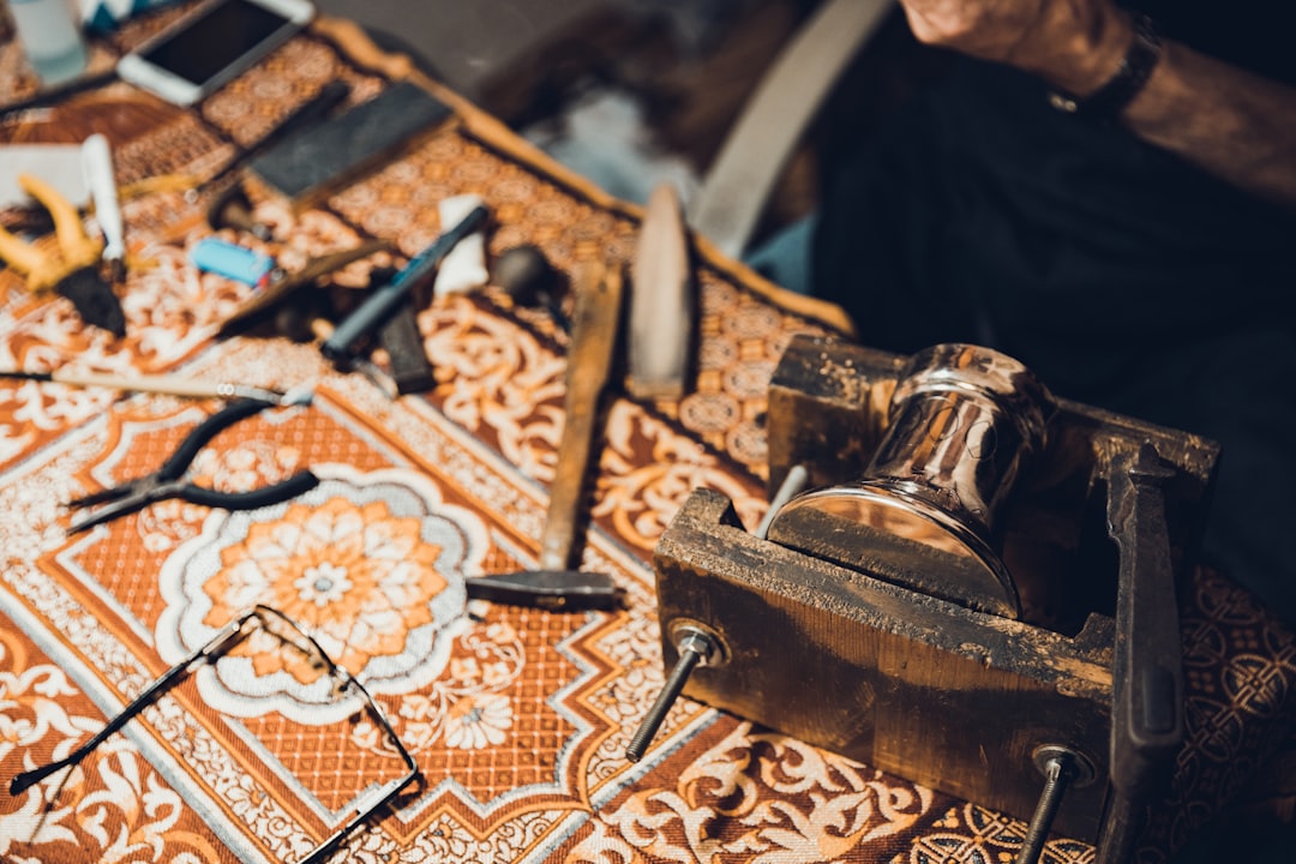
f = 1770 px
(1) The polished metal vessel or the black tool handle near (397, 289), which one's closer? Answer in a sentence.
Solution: The polished metal vessel is nearer the lens.
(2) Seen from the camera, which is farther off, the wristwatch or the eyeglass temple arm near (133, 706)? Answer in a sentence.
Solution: The wristwatch lies farther out.
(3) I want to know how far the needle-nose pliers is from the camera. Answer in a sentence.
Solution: Its depth is about 92 cm.
